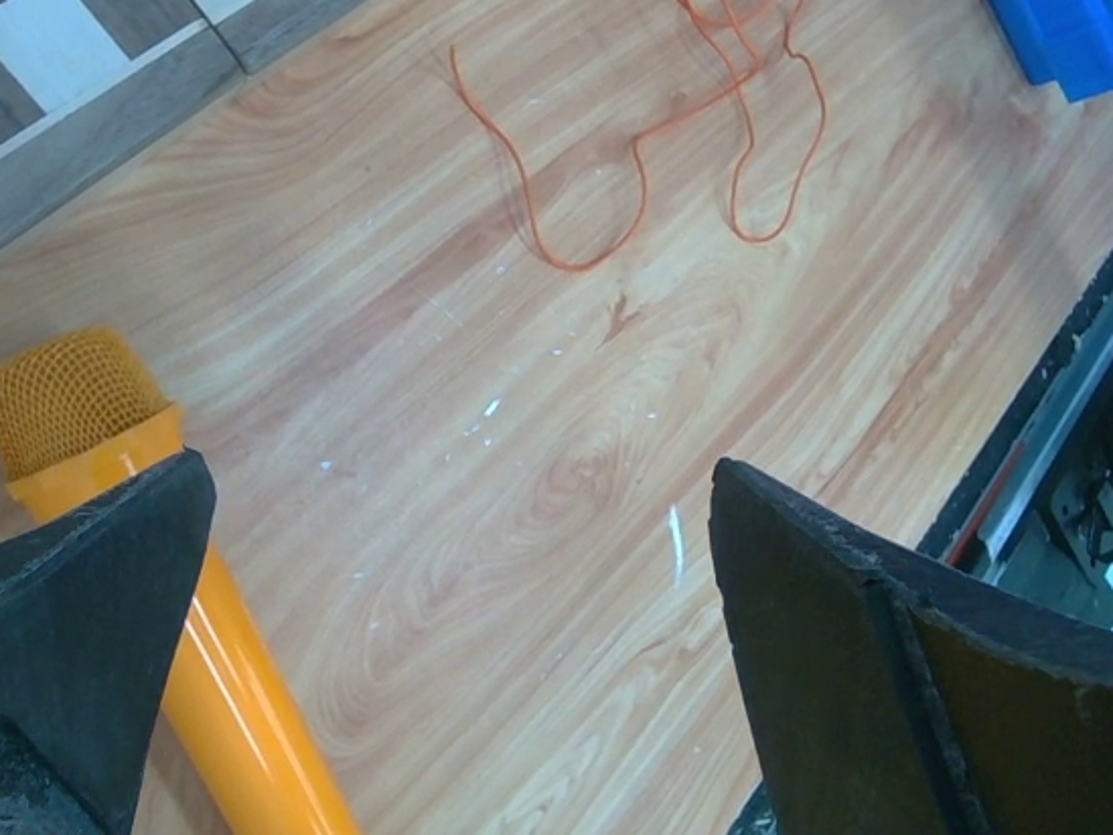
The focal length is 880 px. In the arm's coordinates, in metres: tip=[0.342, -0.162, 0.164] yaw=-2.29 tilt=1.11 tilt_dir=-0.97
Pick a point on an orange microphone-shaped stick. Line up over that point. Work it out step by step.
Orange microphone-shaped stick: at (80, 414)
Where the gripper would land: (243, 493)
Offset right in the image ≈ -0.054 m
Offset up in the image ≈ 0.018 m
Image right, in the arm's axes = (cos(yaw), sin(yaw)) = (cos(-2.29), sin(-2.29)) = (-0.659, -0.752)
Image up, in the arm's axes = (-sin(yaw), cos(yaw)) = (0.752, -0.659)
Move = offset right × image right + offset up × image up = -0.054 × (-0.659, -0.752) + 0.018 × (0.752, -0.659) = (0.049, 0.029) m
Goal = tip + move = (0.342, -0.162) + (0.049, 0.029) = (0.391, -0.133) m
Distance to move = √(0.049² + 0.029²) = 0.057 m
Lined up to begin with (within 0.02 m)? 0.057 ≥ 0.02, so no
